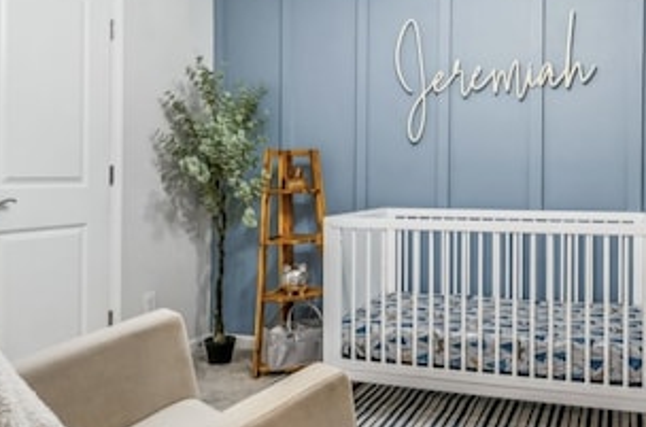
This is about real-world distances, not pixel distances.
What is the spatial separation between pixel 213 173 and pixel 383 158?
92 centimetres

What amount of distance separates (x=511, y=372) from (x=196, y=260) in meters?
2.07

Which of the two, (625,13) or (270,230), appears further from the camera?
(270,230)

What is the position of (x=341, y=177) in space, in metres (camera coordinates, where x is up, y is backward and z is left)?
(0.22, -3.57, -0.12)

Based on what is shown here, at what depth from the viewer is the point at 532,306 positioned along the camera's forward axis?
105 inches

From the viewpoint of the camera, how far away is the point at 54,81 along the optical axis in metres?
2.92

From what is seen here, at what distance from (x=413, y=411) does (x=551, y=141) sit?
4.69 ft

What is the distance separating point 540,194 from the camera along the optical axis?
3023 mm

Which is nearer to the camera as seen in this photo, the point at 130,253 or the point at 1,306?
the point at 1,306

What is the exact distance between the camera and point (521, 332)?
8.00ft

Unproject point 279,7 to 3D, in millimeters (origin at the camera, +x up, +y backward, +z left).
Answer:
(1228, -3654, 245)

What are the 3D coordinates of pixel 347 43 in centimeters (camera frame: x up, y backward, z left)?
(97, -347, -15)

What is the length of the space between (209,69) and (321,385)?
3000 millimetres

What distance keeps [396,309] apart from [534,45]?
1468 millimetres

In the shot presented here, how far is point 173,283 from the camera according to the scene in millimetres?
3672

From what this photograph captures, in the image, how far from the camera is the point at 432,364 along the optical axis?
2533mm

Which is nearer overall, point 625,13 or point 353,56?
point 625,13

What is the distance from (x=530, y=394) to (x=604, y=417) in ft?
1.48

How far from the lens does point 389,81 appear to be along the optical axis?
11.1 feet

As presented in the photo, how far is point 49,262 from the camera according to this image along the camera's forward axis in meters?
2.99

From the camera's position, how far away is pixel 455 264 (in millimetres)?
3196
